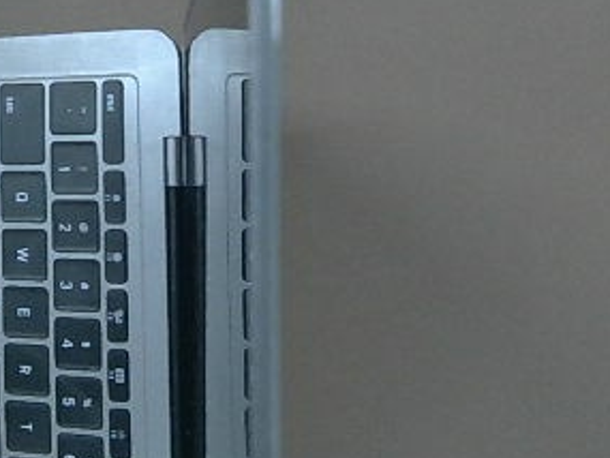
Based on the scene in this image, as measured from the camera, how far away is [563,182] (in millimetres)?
391

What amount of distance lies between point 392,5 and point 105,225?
0.161 m

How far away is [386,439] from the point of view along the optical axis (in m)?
0.392

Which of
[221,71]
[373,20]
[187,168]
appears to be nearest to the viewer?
[221,71]

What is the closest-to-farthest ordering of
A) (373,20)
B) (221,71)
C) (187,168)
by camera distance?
(221,71)
(187,168)
(373,20)

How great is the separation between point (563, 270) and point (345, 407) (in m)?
0.098

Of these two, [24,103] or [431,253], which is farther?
[431,253]

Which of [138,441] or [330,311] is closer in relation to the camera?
[138,441]

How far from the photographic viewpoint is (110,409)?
28.3 cm

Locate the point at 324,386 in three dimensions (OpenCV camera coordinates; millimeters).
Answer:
(7, 60, 388)

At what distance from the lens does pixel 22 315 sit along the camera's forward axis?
28.3 centimetres

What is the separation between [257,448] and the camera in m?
0.168

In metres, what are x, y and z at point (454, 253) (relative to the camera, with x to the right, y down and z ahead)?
(0.056, 0.009, 0.389)

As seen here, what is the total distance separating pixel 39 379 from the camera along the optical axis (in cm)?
28.5

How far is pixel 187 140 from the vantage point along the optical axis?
26.5 centimetres

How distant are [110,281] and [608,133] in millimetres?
210

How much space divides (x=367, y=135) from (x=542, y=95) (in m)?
0.067

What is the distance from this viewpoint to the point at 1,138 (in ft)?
0.909

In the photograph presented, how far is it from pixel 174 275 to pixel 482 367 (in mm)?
165

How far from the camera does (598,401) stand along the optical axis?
1.308 ft

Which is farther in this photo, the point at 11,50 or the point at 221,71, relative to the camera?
the point at 11,50

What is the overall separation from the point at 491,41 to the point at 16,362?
0.213m

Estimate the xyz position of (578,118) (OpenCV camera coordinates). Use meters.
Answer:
(0.102, -0.042, 0.389)
